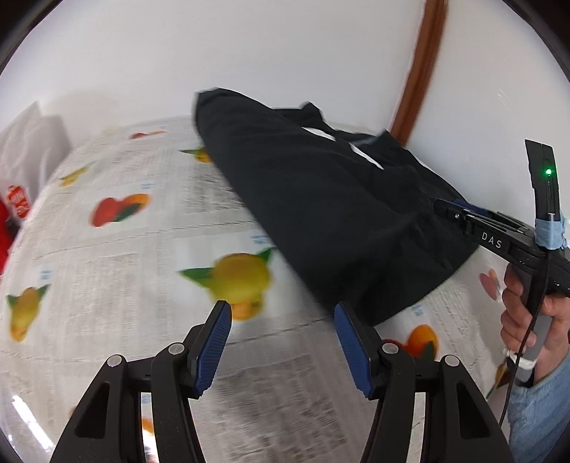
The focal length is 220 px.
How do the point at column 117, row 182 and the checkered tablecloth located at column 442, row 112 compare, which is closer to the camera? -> not in view
